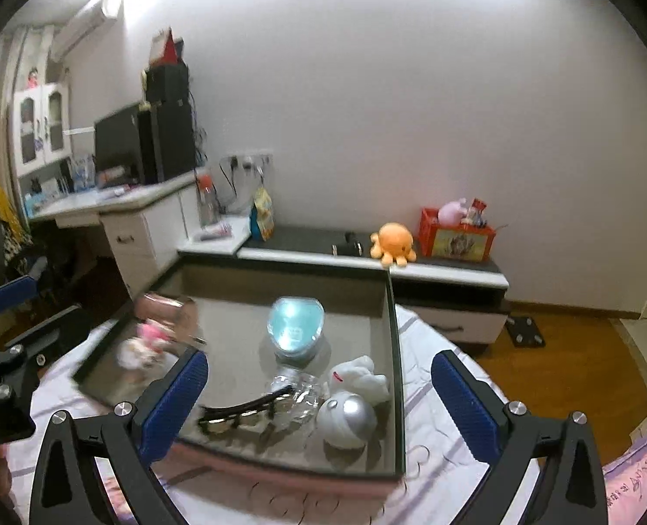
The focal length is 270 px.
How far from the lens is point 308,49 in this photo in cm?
92.9

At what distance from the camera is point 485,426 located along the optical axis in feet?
0.193

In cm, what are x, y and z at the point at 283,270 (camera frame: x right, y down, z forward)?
(-4.8, 1.0, 32.2)

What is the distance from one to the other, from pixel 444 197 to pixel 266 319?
1153 mm

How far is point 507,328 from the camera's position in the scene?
47.90 inches

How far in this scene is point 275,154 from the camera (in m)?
1.201

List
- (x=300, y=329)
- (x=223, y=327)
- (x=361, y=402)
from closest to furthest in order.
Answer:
(x=361, y=402)
(x=300, y=329)
(x=223, y=327)

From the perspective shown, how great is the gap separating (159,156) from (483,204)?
1.498 metres

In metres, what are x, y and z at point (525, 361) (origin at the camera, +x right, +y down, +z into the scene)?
(1.027, 0.481, 1.002)

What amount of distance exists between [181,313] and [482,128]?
134.4 centimetres

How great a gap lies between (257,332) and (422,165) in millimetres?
1125

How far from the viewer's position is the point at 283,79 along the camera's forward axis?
3.328 feet

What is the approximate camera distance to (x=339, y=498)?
0.443ft

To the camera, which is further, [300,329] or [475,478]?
[300,329]

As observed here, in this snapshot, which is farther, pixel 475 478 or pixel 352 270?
pixel 352 270

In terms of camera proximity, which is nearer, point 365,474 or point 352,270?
point 365,474

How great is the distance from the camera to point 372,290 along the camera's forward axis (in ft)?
1.023

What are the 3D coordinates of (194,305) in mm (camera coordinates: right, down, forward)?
(-127, 41, 238)

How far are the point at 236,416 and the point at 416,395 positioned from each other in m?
0.158

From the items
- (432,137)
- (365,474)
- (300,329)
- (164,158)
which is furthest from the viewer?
(432,137)

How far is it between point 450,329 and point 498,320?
235 millimetres

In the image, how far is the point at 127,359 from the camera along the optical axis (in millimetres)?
159

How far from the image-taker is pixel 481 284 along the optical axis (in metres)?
0.939
